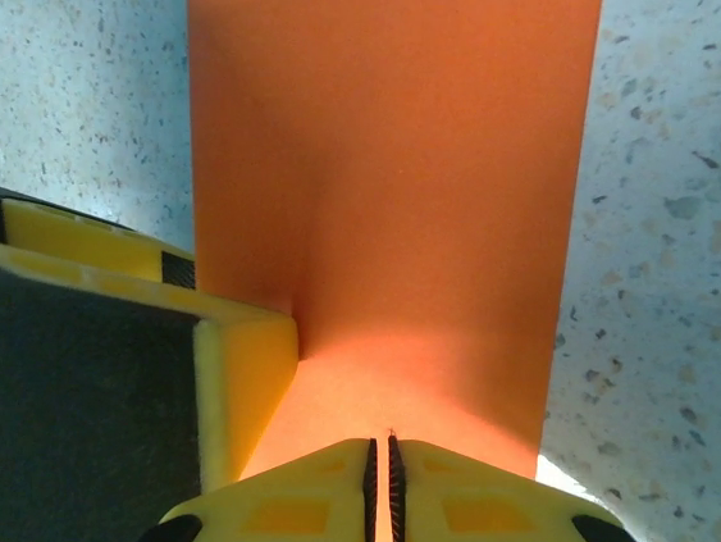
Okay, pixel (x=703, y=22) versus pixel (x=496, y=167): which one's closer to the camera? pixel (x=703, y=22)
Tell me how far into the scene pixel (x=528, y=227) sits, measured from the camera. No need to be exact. Its depth is about 0.09 meters.
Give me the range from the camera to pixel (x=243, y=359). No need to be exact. It's about 0.09 meters away.
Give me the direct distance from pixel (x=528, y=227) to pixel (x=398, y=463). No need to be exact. My estimate is 0.05 meters.
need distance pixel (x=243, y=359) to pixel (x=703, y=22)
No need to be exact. Roughly 0.09 meters in a straight line.
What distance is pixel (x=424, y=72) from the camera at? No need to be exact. Maybe 0.09 meters.
